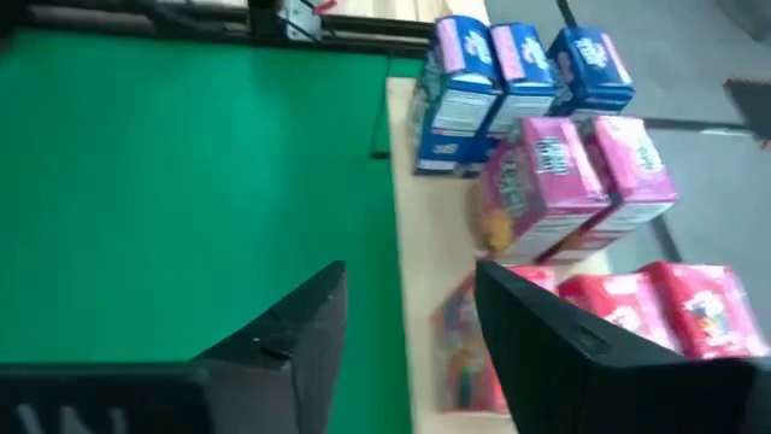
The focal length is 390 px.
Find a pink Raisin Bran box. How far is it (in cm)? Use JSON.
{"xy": [542, 192], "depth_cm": 24.2}
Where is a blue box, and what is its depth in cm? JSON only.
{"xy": [455, 92], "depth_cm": 27.7}
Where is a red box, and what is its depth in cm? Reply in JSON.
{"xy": [700, 289], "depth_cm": 22.3}
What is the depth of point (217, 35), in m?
0.614
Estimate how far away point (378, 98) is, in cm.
61.9
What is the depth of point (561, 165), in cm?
24.9
